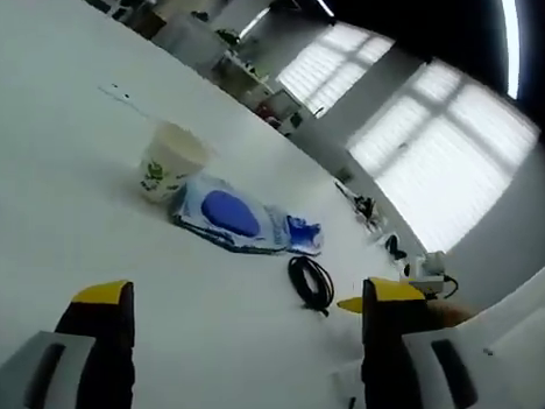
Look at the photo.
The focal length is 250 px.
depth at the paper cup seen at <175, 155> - 249mm.
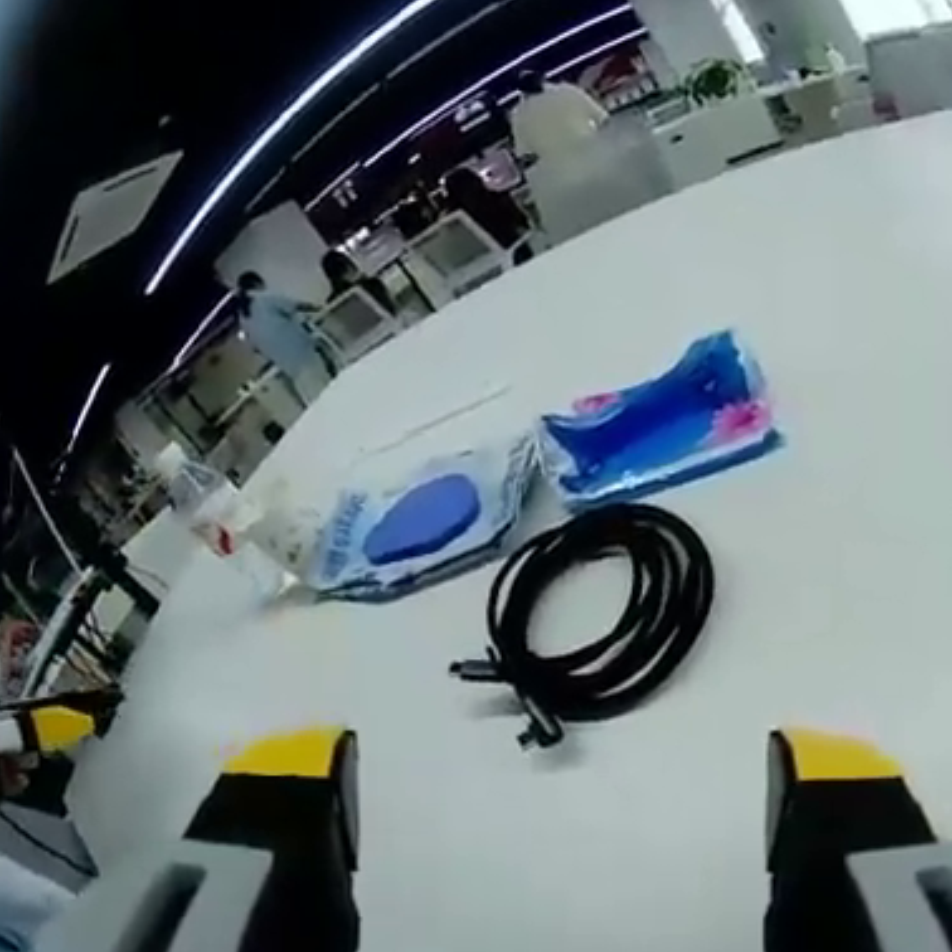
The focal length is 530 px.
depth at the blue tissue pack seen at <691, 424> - 293mm.
